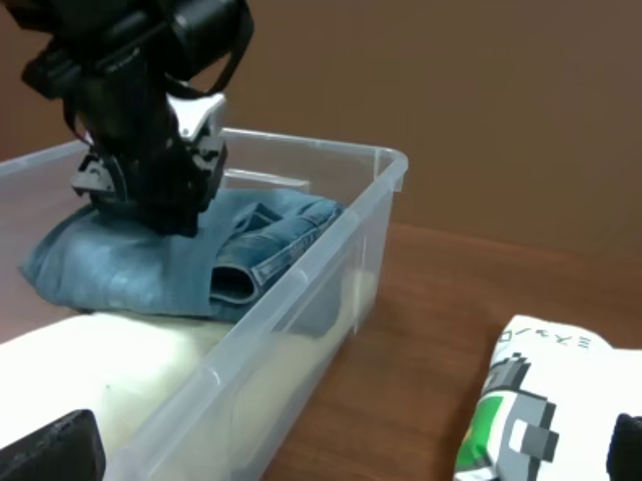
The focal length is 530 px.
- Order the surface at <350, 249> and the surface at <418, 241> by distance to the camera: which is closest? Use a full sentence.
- Checking the surface at <350, 249> against the surface at <418, 241>, the one with less depth is the surface at <350, 249>.
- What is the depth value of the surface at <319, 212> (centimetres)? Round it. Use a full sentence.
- As far as I can tell, the surface at <319, 212> is 43 cm from the camera.
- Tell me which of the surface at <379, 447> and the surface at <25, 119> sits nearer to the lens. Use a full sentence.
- For the surface at <379, 447> versus the surface at <25, 119>, closer to the camera is the surface at <379, 447>.
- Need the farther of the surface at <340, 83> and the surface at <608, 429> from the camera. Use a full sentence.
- Checking the surface at <340, 83> against the surface at <608, 429>, the farther from the camera turns out to be the surface at <340, 83>.
